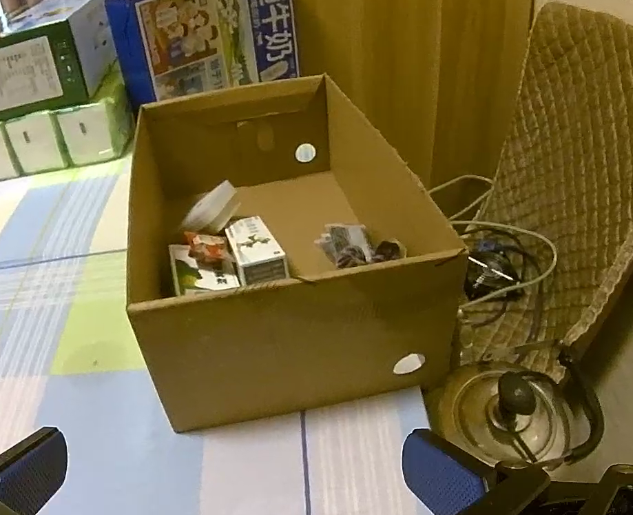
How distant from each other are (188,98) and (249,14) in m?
0.274

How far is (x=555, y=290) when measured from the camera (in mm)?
815

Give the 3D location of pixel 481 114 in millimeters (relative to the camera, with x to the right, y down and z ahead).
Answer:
(351, -300, 1018)

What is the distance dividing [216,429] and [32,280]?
0.298 meters

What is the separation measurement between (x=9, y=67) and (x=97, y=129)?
6.31 inches

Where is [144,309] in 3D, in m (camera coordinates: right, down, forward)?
(-0.098, 0.029, 0.282)

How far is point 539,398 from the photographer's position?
53.3 centimetres

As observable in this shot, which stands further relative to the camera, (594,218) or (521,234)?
(521,234)

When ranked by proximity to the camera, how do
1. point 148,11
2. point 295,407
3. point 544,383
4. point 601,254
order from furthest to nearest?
point 601,254 > point 148,11 > point 544,383 > point 295,407

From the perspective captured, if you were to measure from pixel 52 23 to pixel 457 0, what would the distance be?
0.688 m

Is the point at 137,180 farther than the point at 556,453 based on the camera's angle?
No

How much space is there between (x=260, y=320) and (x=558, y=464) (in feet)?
1.288

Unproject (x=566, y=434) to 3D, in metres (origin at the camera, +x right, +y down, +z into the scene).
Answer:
(0.296, 0.192, 0.524)

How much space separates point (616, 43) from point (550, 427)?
0.534 meters

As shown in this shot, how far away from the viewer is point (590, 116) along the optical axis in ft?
2.297

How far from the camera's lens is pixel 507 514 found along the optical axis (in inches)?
2.80

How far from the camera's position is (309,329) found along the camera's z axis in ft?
1.055

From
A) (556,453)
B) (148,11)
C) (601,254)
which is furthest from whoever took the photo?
(601,254)

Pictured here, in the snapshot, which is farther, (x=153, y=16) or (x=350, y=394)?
(x=153, y=16)

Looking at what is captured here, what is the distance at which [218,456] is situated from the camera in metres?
0.346

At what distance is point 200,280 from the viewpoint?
1.399ft

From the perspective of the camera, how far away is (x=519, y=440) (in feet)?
1.653

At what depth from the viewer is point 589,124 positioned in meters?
0.704
